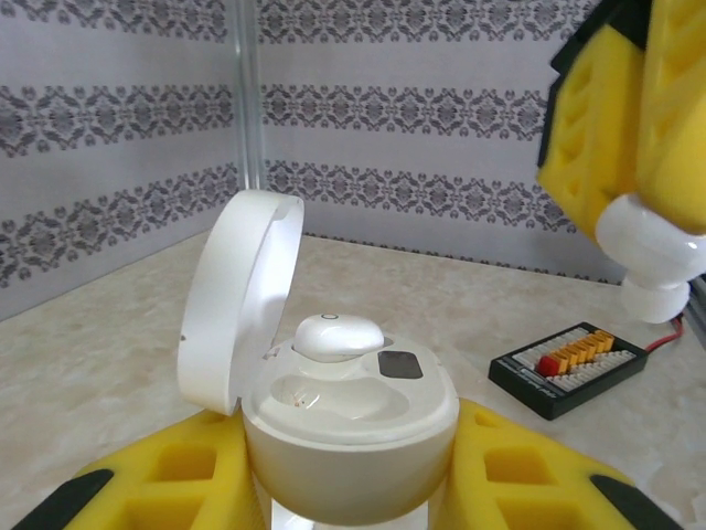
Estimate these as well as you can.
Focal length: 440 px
Question: Report the depth value at the spot at (30, 309). (Unit: centimetres) Just the number.
Answer: 49.9

Question: If I'm looking through this camera, how far away is the spot at (571, 481) in centimetres? Just the number.
Answer: 6.0

Question: Please verify whether the lens is less than 70 centimeters from the spot at (34, 314).
Answer: yes

Question: which is deeper the white charging case seen at (353, 436) or the spot at (567, 87)
Answer: spot at (567, 87)

Question: i need the depth for the spot at (285, 448)
(Unit: centimetres) Just the number.
Answer: 6.5

Question: From where this photo was taken, how far away is the spot at (38, 349) in centimetres? Just the number.
Answer: 42.4

